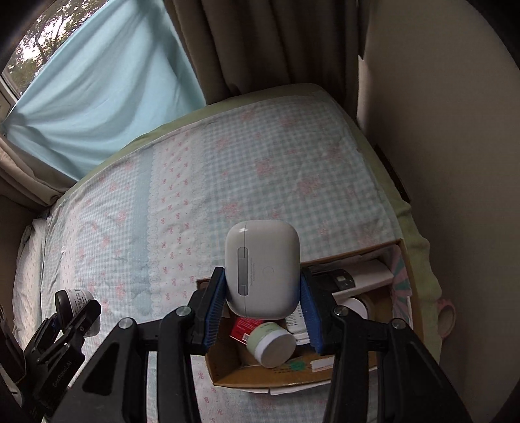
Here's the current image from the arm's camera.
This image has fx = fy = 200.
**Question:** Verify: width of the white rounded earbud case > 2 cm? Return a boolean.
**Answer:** true

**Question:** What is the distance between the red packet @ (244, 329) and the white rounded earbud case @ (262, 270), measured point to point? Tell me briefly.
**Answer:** About 24.3 cm.

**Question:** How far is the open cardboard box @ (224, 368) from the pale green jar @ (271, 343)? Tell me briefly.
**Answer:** Just about 9.6 cm.

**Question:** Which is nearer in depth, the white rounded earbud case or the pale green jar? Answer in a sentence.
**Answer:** The white rounded earbud case is closer to the camera.

